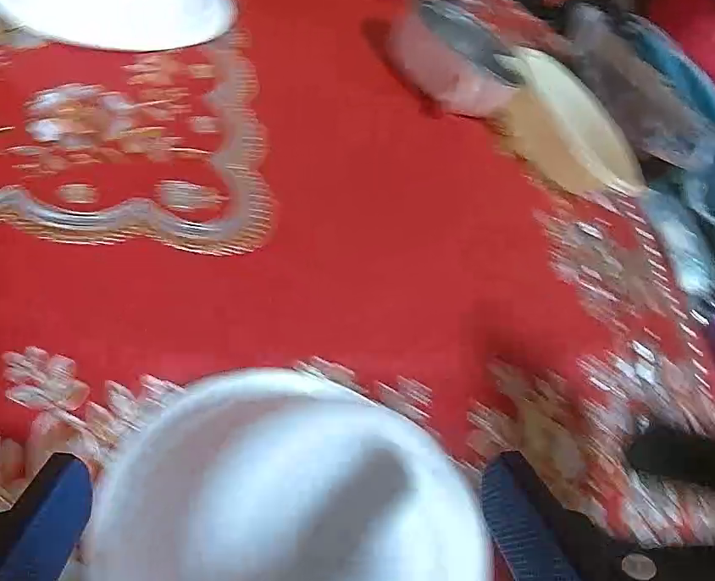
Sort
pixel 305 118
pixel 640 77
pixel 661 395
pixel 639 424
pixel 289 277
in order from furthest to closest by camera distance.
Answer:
pixel 640 77 > pixel 661 395 > pixel 639 424 > pixel 305 118 > pixel 289 277

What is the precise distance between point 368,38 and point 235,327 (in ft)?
0.920

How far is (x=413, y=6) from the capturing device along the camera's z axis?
0.339 metres

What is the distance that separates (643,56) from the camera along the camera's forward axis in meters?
0.844

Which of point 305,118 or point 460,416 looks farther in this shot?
point 305,118

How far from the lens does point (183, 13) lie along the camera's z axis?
0.243 m

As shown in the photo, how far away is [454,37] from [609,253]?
215mm

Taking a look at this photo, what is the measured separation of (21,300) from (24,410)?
3.9 centimetres

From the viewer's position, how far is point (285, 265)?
0.700ft

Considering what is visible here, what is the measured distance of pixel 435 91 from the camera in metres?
0.335

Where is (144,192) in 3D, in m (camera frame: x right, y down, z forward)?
(-0.084, -0.040, 0.194)

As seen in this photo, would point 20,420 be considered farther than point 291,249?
No

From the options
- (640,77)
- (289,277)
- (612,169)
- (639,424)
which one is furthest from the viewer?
(640,77)

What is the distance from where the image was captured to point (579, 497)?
0.240 metres

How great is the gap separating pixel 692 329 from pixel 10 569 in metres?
0.547

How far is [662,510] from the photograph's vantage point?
0.277m

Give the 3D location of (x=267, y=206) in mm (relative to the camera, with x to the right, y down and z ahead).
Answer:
(-39, -37, 225)

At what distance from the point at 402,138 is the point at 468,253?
0.084 meters

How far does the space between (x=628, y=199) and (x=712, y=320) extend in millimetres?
157

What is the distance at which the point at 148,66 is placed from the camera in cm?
23.3

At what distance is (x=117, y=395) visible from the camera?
0.494 ft

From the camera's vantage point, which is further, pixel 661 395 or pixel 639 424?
pixel 661 395

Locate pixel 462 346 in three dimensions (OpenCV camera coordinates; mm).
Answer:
(50, 26, 245)
